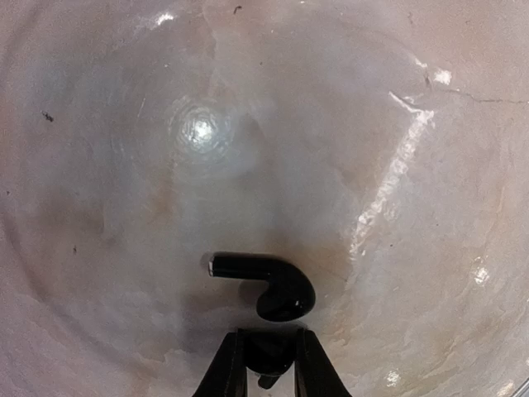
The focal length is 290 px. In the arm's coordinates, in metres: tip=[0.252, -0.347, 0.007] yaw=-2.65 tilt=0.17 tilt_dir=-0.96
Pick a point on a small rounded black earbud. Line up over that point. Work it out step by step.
Small rounded black earbud: at (289, 298)
Going straight down, the gripper lands at: (268, 343)
Error right in the image ~ 0.006 m
Error up in the image ~ 0.026 m
Image right, in the arm's axes = (cos(yaw), sin(yaw)) = (cos(-2.65), sin(-2.65)) = (-0.882, -0.472)
Image up, in the arm's axes = (-sin(yaw), cos(yaw)) = (0.472, -0.882)
Move = error right * image right + error up * image up = 0.006 * (-0.882, -0.472) + 0.026 * (0.472, -0.882) = (0.007, -0.026) m
Goal = tip + move = (0.252, -0.347) + (0.007, -0.026) = (0.259, -0.373) m
Distance to move = sqrt(0.007**2 + (-0.026)**2) = 0.027 m
Lined up before the move (within 0.02 m)? 0.027 >= 0.02, so no
